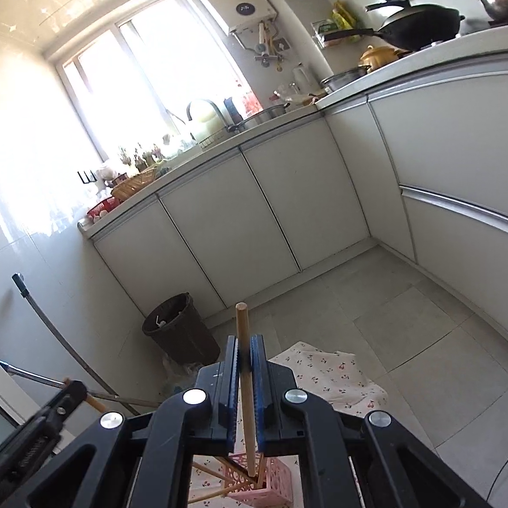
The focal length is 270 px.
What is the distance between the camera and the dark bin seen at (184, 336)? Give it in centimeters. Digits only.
105.8

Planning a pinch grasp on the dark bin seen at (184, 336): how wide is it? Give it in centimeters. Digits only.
21.6

